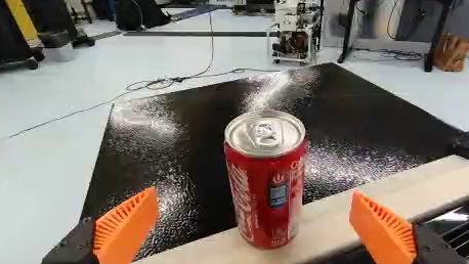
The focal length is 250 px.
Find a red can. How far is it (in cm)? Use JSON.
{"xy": [265, 143], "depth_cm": 16.2}
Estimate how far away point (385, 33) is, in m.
3.037
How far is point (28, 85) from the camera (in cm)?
274.0
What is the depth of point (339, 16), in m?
3.120
